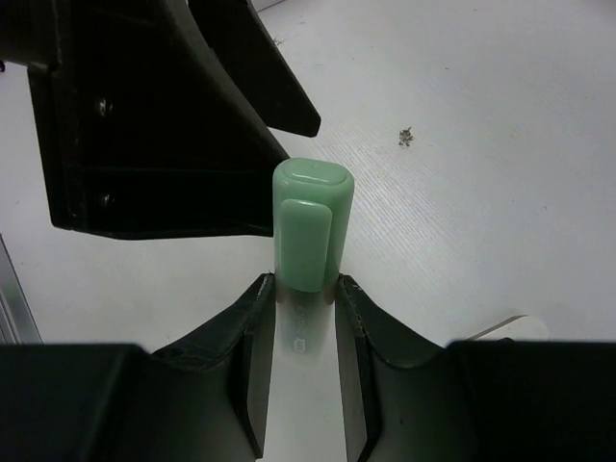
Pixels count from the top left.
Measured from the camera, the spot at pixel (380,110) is 39.0 centimeters away.
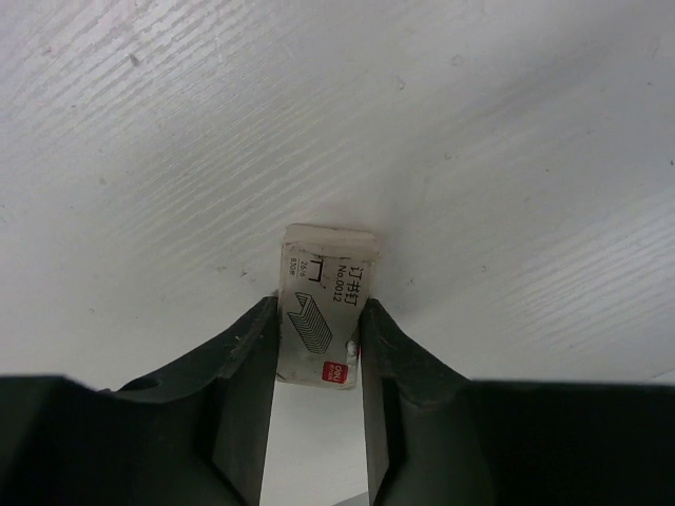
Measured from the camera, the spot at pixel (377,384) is 8.7 centimeters away.
